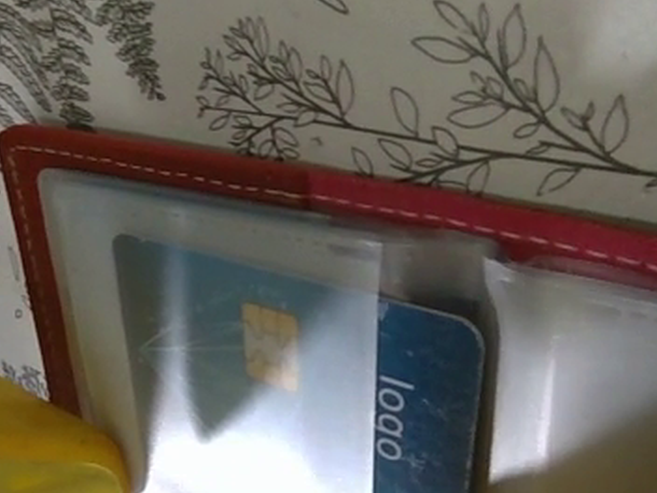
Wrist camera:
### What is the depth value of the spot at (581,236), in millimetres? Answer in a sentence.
In camera coordinates, the spot at (581,236) has a depth of 73 mm.

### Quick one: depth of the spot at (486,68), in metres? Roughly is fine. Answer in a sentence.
The spot at (486,68) has a depth from the camera of 0.08 m.

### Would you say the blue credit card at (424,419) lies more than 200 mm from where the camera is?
No.

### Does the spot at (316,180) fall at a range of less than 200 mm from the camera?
Yes.

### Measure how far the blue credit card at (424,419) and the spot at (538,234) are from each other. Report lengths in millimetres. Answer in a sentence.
The actual distance between the blue credit card at (424,419) and the spot at (538,234) is close to 26 mm.

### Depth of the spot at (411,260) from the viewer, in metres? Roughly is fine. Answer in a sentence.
Measured from the camera, the spot at (411,260) is 0.08 m away.

